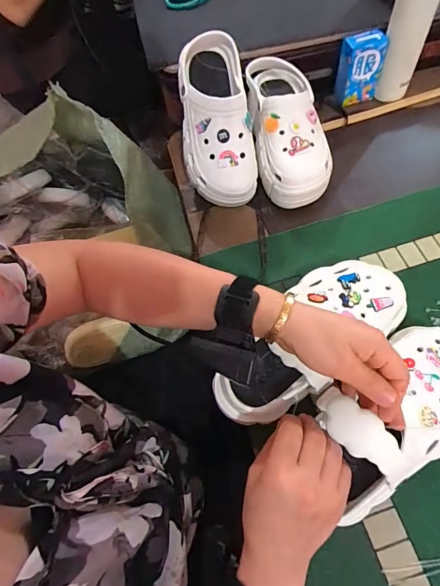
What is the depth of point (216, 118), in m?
0.506
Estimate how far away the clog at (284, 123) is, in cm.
58.5
